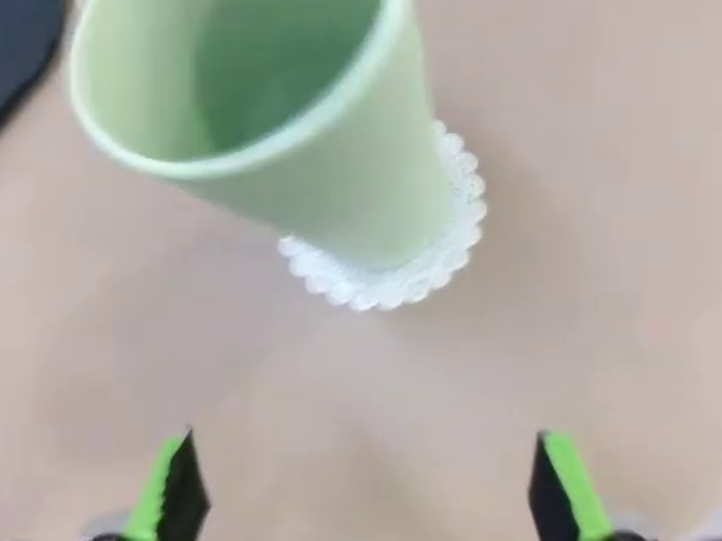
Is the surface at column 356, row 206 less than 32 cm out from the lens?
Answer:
Yes.
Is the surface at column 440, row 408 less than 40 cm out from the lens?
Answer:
Yes.
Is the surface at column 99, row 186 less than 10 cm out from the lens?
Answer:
No.
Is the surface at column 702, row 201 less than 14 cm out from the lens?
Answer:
No.
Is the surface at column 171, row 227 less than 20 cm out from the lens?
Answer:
No.
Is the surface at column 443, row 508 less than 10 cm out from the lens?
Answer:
No.
